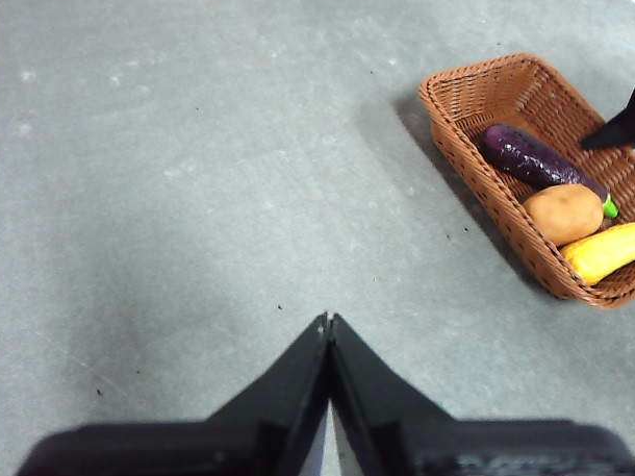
- The yellow corn cob near (607, 252) is less than 1 m from camera, true? (Y/N)
- Y
- Distance of the grey table near (196, 192) from camera < 0.3 m? (Y/N)
- N
- Tell which is farther away: the spot at pixel (170, 364) or the wicker basket near (477, 181). Reply in plain English.
- The wicker basket near (477, 181), by depth.
- What depth would a depth sensor at the camera report for the purple eggplant near (529, 155)? I need it in m. Roughly is fine. Reply in plain English.
- Roughly 0.49 m from the viewpoint.
- How far is the orange-brown potato near (563, 213) away from the grey table near (196, 192)? I need it in m. Roughly is fine. Reply in plain English.
- It's about 0.34 m.
- Can you tell if the spot at pixel (178, 351) is closer to the camera than the orange-brown potato near (563, 213)? (Y/N)
- Y
- What's the z-distance of the spot at pixel (521, 154) from the camera? I need it in m. Roughly is fine. Reply in plain English.
- Around 0.49 m.
- depth check: the spot at pixel (113, 106) beyond the spot at pixel (97, 207)? (Y/N)
- Y
